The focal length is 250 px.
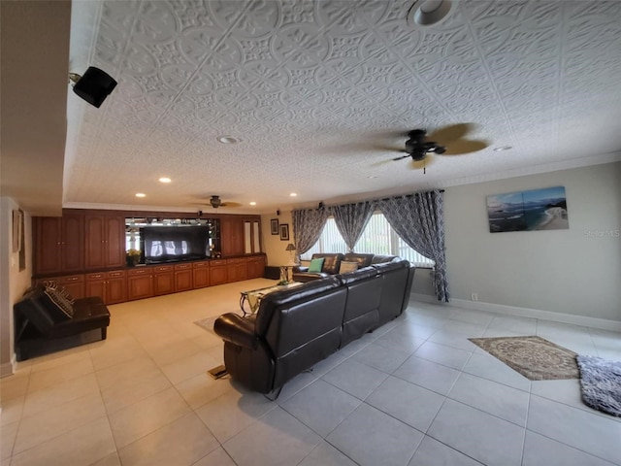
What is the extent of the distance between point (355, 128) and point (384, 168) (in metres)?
1.50

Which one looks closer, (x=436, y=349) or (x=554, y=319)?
(x=436, y=349)

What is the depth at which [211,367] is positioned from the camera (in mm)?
2744

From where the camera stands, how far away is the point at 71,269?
516 cm

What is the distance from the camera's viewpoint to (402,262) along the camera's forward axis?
12.7 ft

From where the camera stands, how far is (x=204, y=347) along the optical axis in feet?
10.6

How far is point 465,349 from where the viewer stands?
2.92m

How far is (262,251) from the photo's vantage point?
8.70 m

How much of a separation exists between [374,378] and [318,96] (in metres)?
2.55

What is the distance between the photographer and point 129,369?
2758mm

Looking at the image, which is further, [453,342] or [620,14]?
[453,342]

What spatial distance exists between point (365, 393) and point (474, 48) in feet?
8.53

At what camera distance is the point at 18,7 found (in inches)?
23.0

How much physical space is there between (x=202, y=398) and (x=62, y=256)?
16.9ft

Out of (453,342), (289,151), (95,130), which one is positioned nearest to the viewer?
(95,130)

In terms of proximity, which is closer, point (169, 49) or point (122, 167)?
point (169, 49)

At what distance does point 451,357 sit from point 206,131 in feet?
11.2

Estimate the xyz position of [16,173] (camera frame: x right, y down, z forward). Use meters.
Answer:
(-2.41, -0.49, 2.01)

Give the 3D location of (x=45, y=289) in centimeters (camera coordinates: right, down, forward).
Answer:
(-392, 84, 363)

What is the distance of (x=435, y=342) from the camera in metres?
3.15

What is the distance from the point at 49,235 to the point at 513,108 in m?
7.58

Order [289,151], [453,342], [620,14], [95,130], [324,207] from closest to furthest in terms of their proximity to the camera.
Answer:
[620,14], [95,130], [289,151], [453,342], [324,207]

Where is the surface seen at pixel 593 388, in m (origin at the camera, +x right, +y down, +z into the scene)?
(2.44, 1.35, 2.12)
